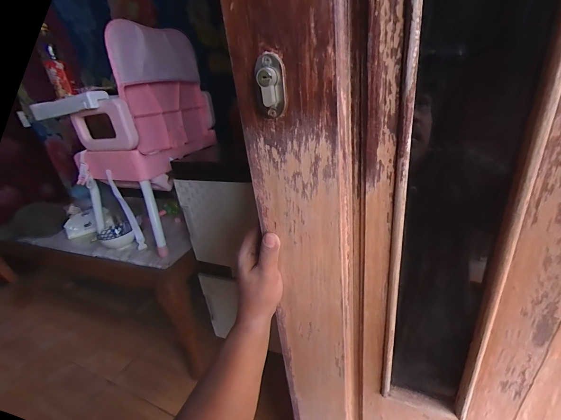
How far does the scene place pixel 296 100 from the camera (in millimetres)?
249

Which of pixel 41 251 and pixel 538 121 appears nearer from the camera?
pixel 538 121

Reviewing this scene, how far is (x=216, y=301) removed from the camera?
808 mm

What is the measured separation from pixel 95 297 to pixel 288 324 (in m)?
1.099

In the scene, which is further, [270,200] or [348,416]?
[348,416]

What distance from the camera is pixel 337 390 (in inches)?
16.39

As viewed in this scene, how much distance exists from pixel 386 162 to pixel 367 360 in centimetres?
28.1

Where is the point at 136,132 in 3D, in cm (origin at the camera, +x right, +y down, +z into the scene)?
(-38.4, -20.6, 71.3)

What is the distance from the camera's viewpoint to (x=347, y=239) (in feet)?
0.985

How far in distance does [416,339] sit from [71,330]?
1.251 metres

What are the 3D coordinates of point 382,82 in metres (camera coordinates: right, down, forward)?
(0.084, -0.106, 0.221)

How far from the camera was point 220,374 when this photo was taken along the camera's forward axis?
350 millimetres

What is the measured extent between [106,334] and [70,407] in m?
0.254

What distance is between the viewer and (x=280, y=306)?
38.5 cm

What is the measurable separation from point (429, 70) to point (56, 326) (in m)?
1.496

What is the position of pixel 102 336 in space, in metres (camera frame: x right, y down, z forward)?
(-0.685, 0.485, 1.030)

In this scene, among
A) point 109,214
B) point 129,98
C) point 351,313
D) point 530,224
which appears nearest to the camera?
point 530,224

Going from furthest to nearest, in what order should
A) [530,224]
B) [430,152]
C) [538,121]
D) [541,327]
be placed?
[430,152], [541,327], [530,224], [538,121]

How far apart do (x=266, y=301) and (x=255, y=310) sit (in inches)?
0.81

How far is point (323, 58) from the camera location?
0.746ft

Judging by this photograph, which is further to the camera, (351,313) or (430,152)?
(430,152)

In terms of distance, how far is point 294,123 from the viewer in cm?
26.0

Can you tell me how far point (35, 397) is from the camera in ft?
3.004
